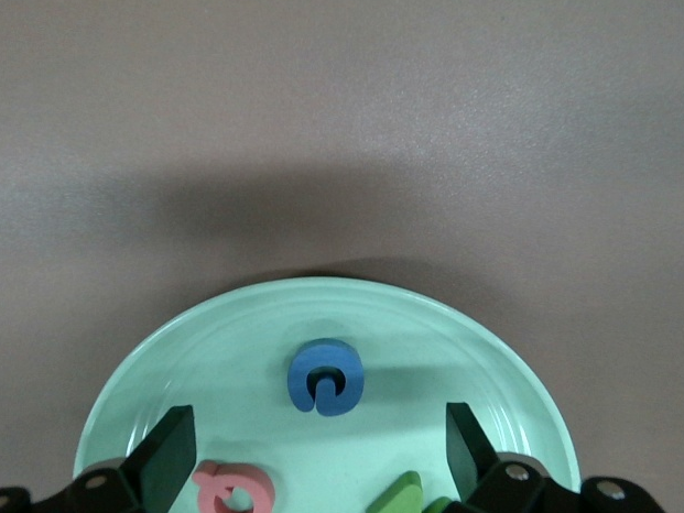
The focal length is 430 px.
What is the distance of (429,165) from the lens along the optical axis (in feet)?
0.543

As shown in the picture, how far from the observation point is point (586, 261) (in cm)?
17.0

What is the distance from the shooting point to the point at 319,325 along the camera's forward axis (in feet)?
0.567

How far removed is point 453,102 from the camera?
0.528 feet

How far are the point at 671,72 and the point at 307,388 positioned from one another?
18.4cm

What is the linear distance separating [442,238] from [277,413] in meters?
0.102

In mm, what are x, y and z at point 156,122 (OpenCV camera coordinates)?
(-72, -52, 167)

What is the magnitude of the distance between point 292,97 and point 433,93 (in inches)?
2.11

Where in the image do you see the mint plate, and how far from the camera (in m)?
(214,353), 0.176 m

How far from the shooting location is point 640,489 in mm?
94

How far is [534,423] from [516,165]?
0.101 metres

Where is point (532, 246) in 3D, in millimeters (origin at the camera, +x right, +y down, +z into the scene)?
(77, -4, 170)

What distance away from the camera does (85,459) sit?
165mm

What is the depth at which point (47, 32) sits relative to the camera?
0.162m

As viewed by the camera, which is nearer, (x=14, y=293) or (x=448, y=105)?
(x=448, y=105)

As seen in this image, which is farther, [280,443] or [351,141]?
[280,443]

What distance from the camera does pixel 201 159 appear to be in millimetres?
168
